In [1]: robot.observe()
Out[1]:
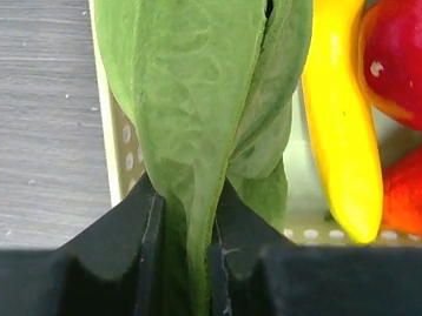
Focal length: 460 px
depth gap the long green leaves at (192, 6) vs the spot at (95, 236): 23 millimetres.
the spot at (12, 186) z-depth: 339 millimetres.
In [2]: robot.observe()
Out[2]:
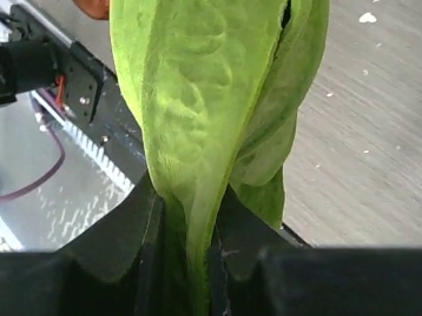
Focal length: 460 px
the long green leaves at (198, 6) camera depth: 111 millimetres.
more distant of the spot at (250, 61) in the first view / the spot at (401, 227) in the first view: The spot at (401, 227) in the first view.
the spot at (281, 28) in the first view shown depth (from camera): 110 millimetres.
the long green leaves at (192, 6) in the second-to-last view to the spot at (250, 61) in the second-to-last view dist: 20 millimetres.
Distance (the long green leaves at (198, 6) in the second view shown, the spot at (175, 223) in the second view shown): 53 millimetres.
